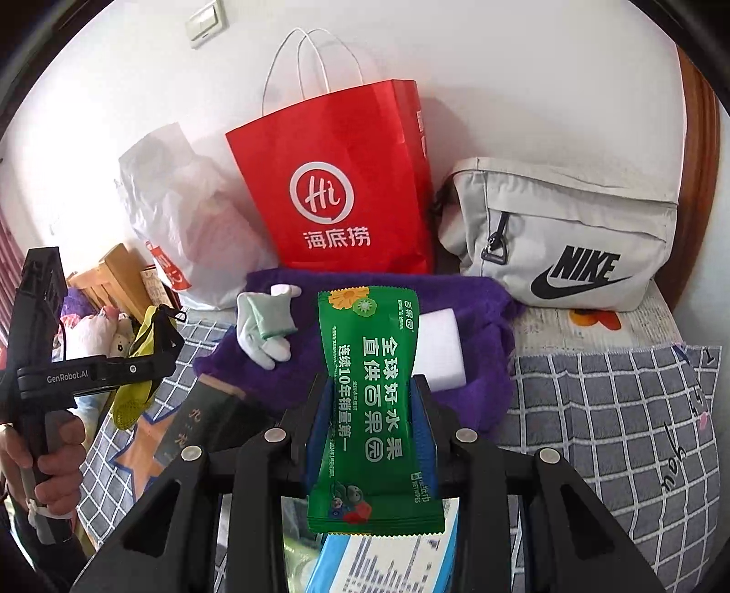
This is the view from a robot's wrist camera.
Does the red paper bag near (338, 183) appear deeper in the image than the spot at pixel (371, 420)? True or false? True
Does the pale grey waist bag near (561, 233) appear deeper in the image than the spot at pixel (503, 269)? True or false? False
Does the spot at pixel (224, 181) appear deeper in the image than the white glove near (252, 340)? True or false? True
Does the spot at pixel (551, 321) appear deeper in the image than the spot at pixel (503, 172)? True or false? True
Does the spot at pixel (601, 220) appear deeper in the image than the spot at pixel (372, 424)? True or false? True
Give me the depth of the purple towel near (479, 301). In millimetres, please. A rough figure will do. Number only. 310
